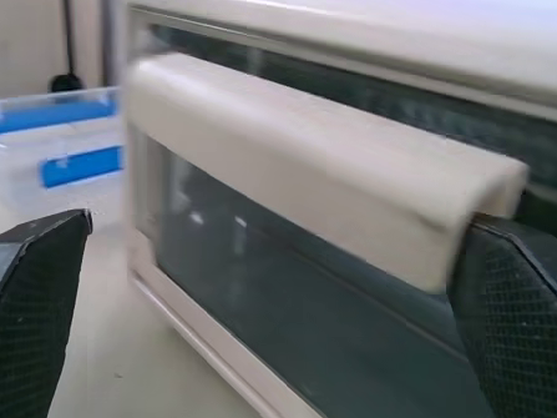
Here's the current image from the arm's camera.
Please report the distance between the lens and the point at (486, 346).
I'd say 8.4 cm.

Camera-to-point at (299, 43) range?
It's 16.1 cm away.

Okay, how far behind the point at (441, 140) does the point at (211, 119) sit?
Just about 3.1 cm.

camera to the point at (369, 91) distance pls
Approximately 15.2 cm.

